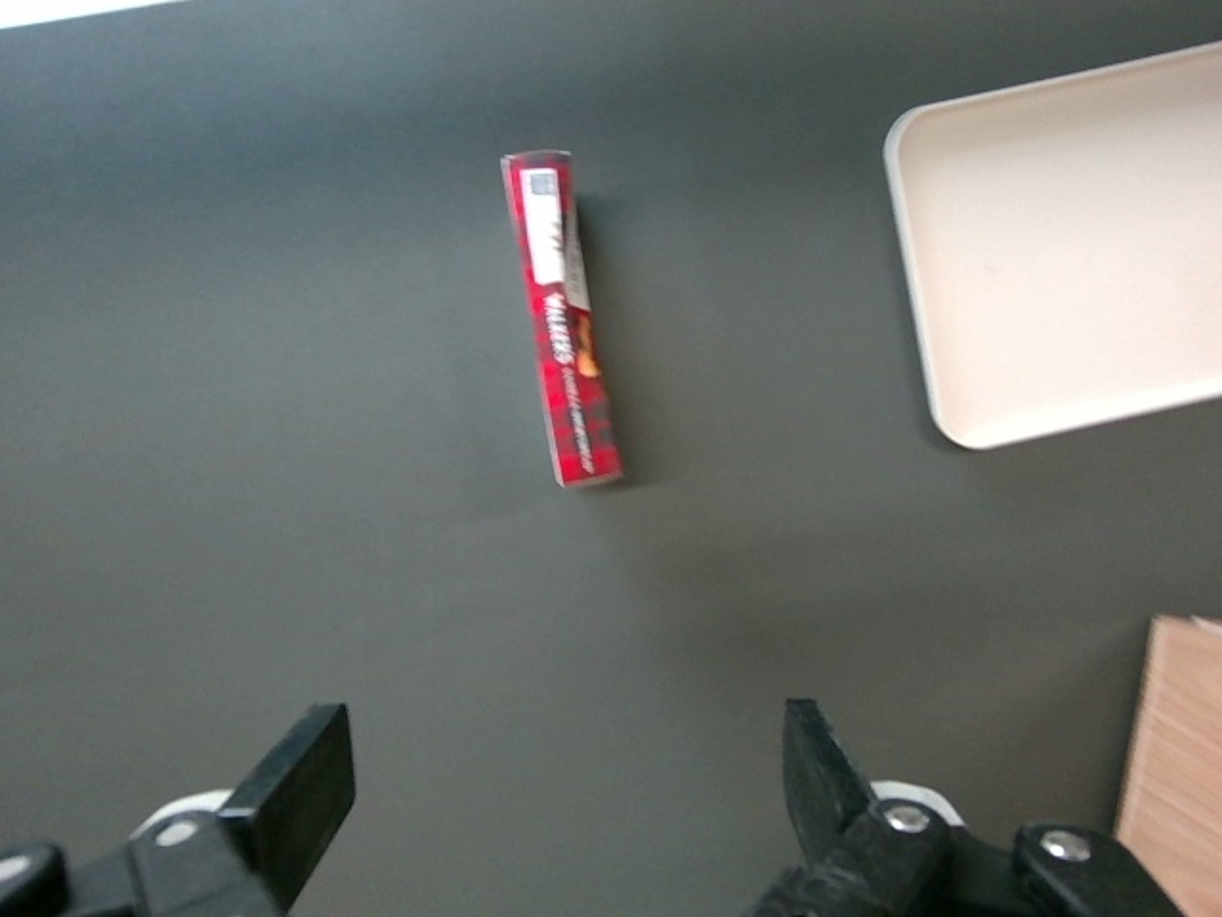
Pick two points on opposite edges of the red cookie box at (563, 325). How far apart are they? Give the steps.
Physical span ≈ 21.9 cm
Endpoints: (534, 151), (590, 484)
Apparent span = √((590 - 534)² + (484 - 151)²) = 338 px
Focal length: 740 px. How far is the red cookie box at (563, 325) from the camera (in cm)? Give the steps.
Distance = focal length · physical span / apparent span = 740 · 21.9 / 338 = 47.9 cm
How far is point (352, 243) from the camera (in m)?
0.562
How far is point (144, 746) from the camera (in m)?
0.593
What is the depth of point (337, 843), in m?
0.606
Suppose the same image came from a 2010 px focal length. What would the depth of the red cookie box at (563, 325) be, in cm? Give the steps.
Distance = focal length · physical span / apparent span = 2010 · 21.9 / 338 = 130.2 cm
